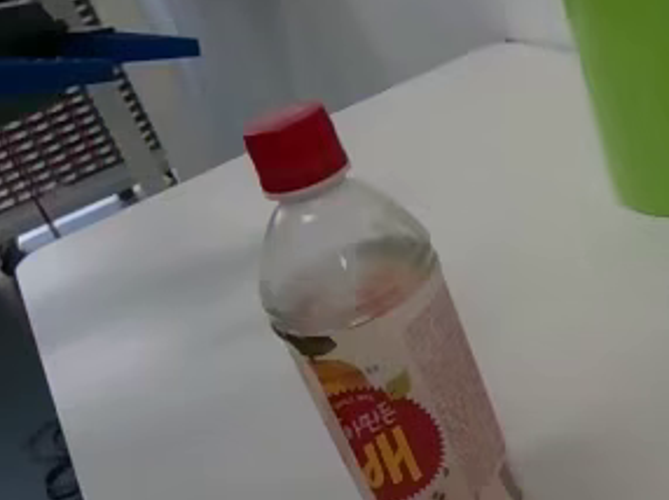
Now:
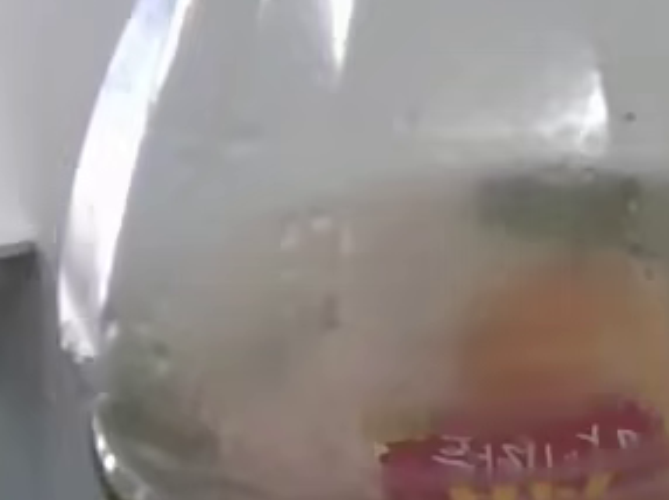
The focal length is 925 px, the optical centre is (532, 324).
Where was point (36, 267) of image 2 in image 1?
out of view
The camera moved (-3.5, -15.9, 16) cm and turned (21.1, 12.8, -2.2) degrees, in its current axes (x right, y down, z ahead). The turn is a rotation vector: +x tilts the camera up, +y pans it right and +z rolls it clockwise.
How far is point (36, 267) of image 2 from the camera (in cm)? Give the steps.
Match in image 1: out of view, so can't triangulate
Depth ~ 131.3 cm
